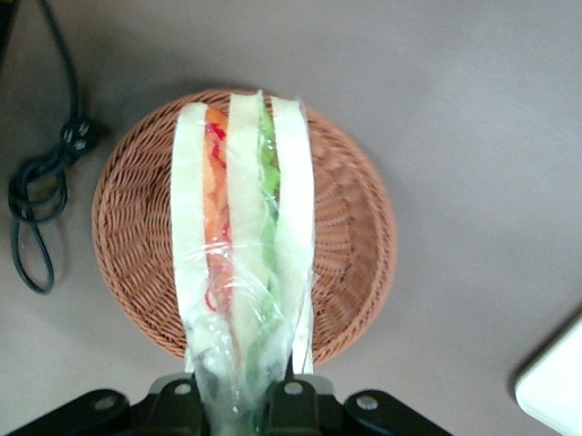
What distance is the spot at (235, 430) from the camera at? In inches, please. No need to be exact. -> 4 inches.
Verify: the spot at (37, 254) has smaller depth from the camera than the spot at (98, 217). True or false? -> False.
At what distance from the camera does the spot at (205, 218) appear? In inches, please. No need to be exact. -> 5 inches.
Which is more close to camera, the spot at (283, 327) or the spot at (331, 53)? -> The spot at (283, 327).
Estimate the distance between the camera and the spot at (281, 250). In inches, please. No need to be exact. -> 5 inches.
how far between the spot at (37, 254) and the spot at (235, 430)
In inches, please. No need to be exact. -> 19 inches.
